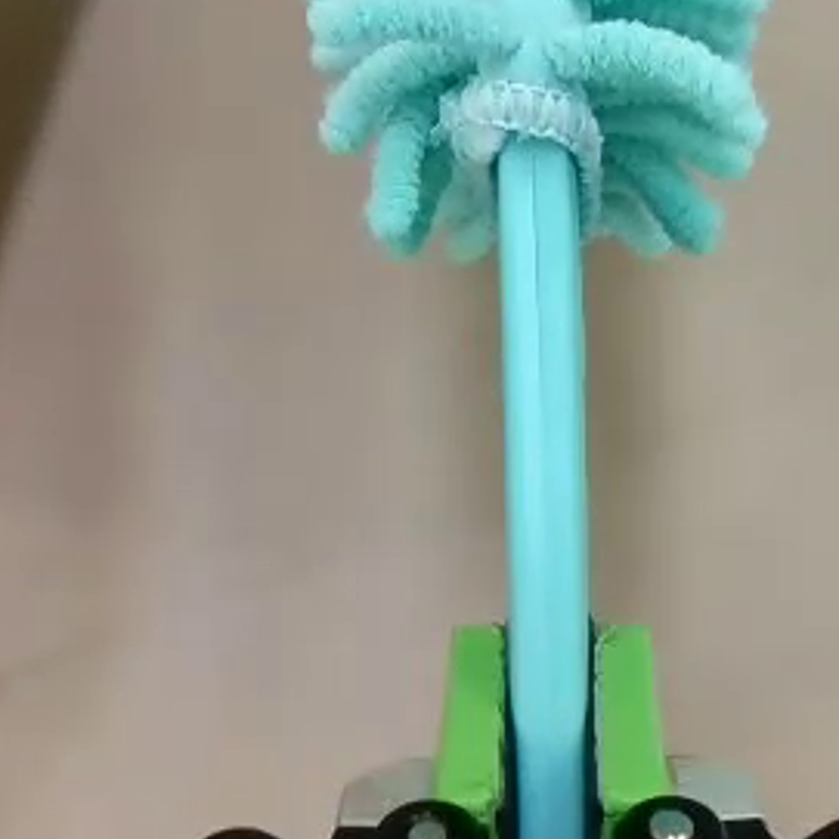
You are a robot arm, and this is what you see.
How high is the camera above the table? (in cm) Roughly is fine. 42 cm
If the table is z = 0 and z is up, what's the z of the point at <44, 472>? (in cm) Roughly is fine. 0 cm
